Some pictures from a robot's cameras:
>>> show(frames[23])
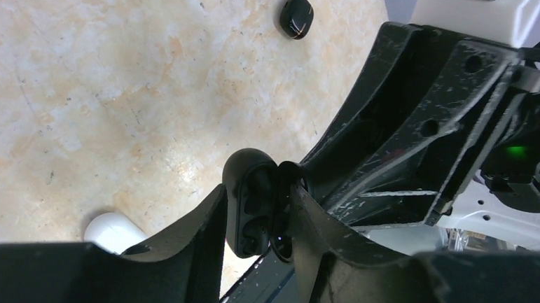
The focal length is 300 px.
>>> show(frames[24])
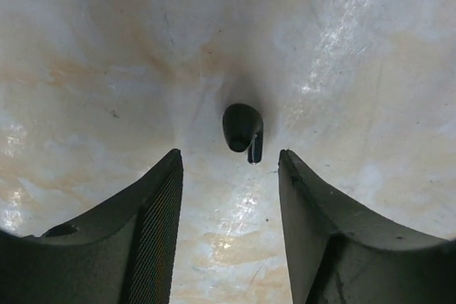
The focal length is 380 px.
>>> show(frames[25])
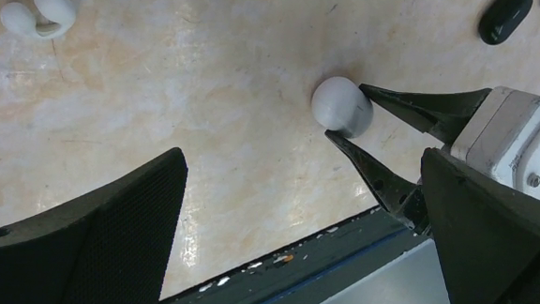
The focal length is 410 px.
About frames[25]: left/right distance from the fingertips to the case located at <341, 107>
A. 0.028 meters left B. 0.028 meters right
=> B
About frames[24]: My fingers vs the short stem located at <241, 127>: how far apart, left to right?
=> 0.004 meters right
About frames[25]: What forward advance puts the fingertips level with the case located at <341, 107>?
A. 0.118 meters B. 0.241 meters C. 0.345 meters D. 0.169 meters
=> A
